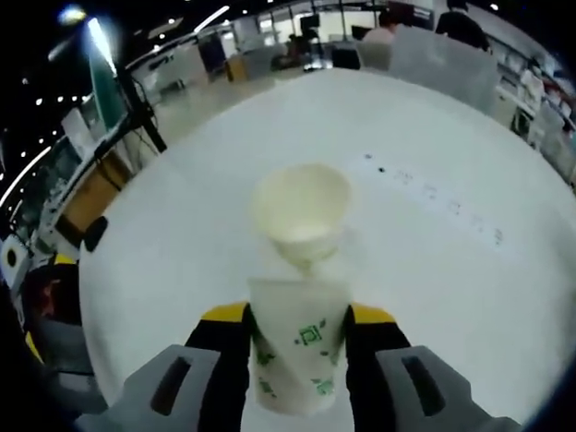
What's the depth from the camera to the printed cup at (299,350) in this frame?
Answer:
The printed cup at (299,350) sits 90 millimetres from the camera.
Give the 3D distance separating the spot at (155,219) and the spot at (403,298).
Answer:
The distance of the spot at (155,219) from the spot at (403,298) is about 363 millimetres.
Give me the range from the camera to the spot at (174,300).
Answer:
Along the camera's viewing axis, the spot at (174,300) is 184 millimetres out.
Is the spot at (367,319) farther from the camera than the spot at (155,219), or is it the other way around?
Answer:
Depth comparison of the spot at (367,319) and the spot at (155,219): the farther is the spot at (155,219).
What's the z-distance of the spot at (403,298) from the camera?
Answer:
From the look of it, the spot at (403,298) is 143 millimetres from the camera.
